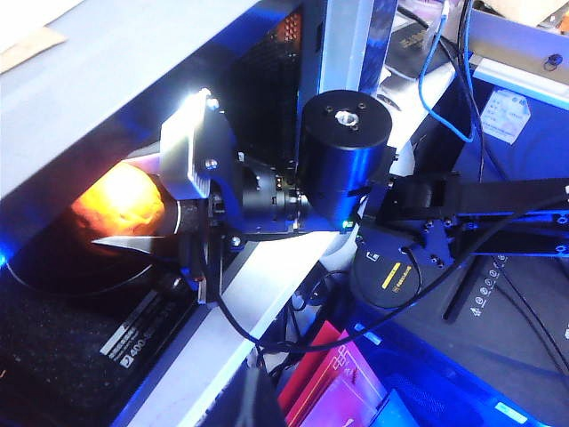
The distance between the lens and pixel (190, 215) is 40.3 centimetres.
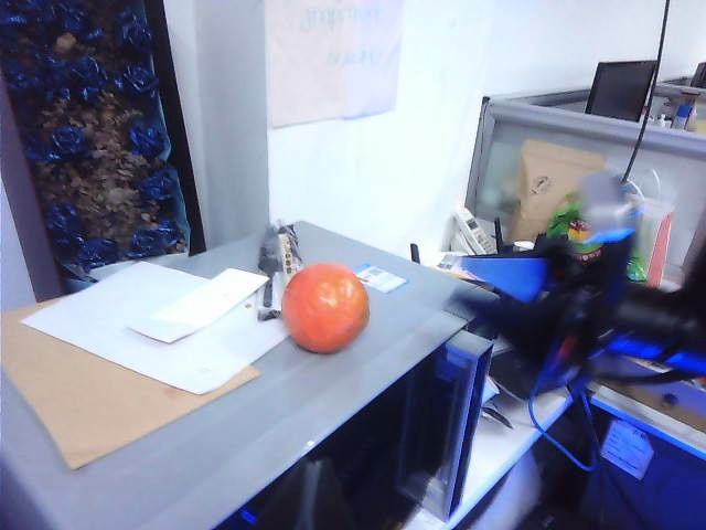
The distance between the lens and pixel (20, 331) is 43.9 centimetres.
